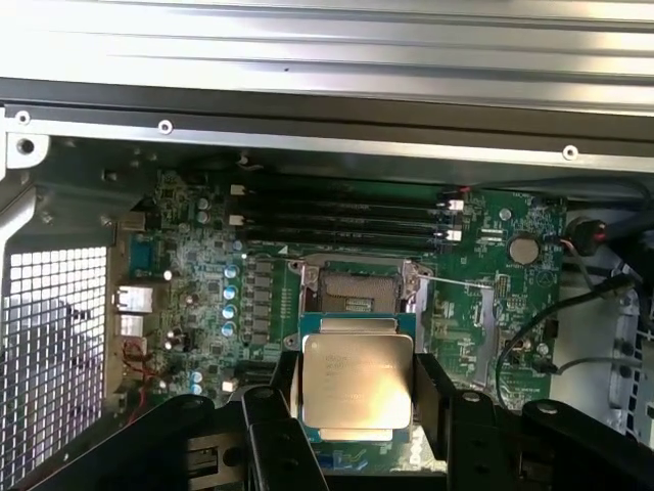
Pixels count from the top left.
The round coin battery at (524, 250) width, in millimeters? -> 23 mm
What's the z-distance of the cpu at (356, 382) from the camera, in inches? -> 5.5 in
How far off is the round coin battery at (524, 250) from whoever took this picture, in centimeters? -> 28.2 cm
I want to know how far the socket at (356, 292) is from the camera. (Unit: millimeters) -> 287 mm
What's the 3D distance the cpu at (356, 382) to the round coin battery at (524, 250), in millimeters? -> 197 mm
